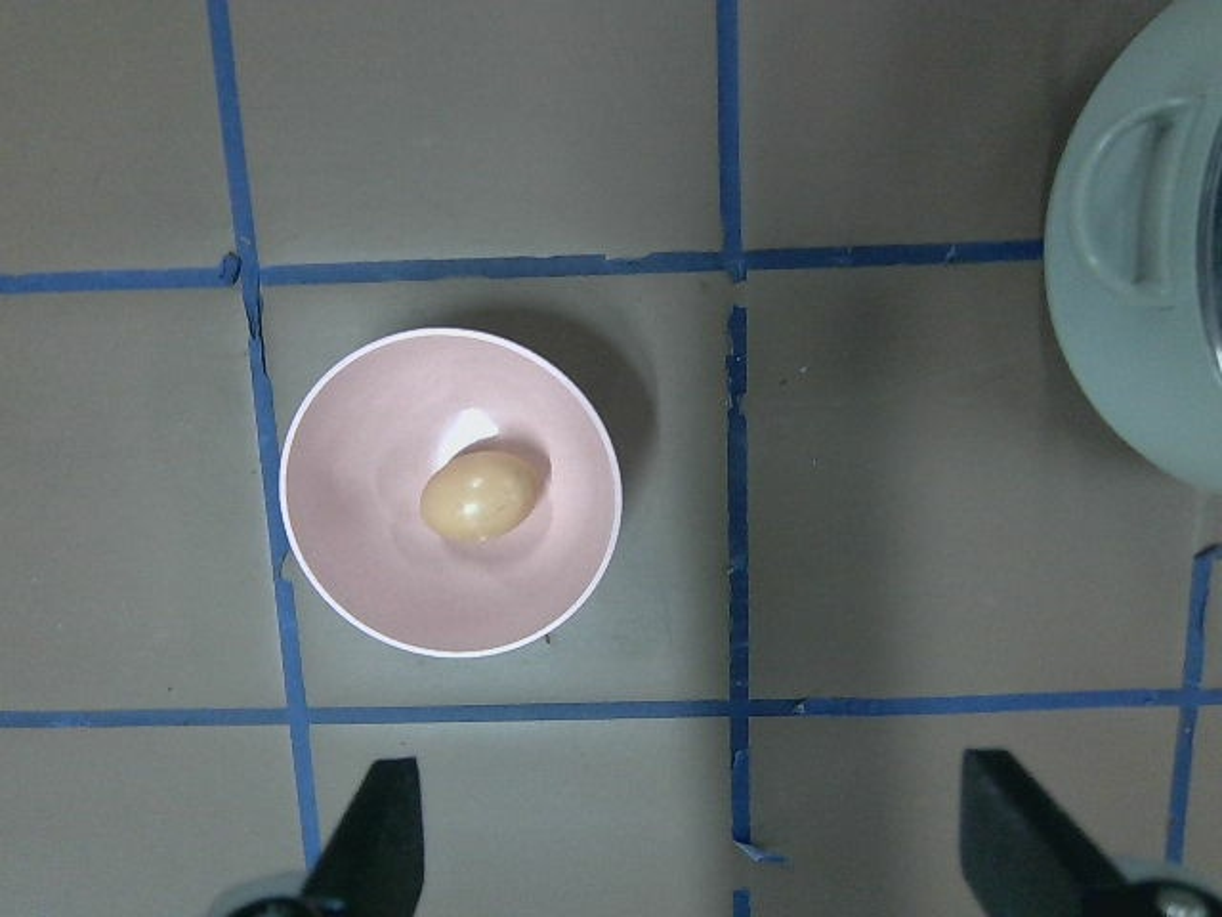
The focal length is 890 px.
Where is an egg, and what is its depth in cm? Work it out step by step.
Pixel: (485, 491)
Edge pixels: (441, 534), (518, 457)
Span in the image = sqrt((518 - 441)**2 + (534 - 457)**2) = 109 px
Physical span ~ 5.2 cm
Depth = focal length * physical span / span in the image = 890 * 5.2 / 109 = 42.5 cm
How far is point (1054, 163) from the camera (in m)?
0.419
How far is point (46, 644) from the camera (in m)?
0.479
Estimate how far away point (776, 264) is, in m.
0.432
